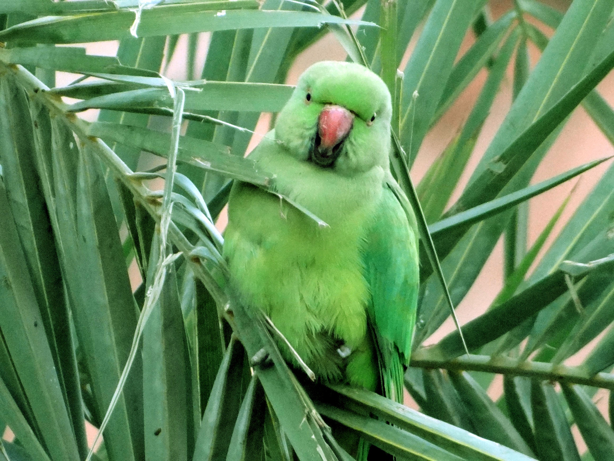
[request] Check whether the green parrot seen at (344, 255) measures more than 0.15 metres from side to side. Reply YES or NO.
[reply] NO
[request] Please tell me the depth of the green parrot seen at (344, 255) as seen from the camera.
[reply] 0.508 metres
